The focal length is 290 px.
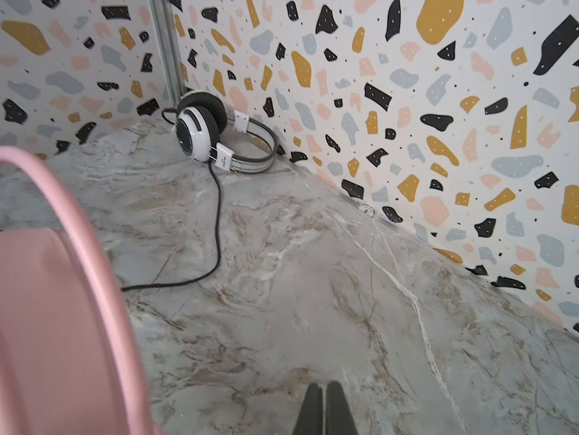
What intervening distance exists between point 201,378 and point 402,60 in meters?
0.512

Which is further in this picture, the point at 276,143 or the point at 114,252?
the point at 276,143

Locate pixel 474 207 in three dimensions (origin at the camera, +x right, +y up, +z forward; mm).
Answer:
(327, 17, 477)

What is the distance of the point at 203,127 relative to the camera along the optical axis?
1.916 feet

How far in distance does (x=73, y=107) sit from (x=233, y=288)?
0.530 meters

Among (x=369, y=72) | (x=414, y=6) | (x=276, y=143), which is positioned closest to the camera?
(x=414, y=6)

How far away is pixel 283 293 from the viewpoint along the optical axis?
0.462 m

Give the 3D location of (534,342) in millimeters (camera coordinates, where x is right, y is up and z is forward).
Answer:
(406, -194, 427)

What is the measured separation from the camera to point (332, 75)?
53.4cm

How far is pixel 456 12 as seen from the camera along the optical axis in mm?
373

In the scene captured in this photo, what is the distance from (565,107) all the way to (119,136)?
795 millimetres

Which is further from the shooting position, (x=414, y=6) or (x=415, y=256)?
(x=415, y=256)

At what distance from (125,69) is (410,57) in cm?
62.6

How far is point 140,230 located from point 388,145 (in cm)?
45.7

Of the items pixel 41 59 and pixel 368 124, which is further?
pixel 41 59

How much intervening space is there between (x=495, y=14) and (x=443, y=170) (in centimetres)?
21.3

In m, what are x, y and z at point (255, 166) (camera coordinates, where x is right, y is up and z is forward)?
(-0.065, 0.095, 0.614)

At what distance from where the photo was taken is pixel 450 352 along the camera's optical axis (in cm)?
41.1

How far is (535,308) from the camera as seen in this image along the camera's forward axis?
0.485 meters

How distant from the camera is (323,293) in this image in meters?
0.466

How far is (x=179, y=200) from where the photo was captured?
576 mm

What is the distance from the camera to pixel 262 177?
0.638m

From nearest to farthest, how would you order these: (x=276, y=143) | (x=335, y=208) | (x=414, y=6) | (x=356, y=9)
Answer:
(x=414, y=6), (x=356, y=9), (x=335, y=208), (x=276, y=143)
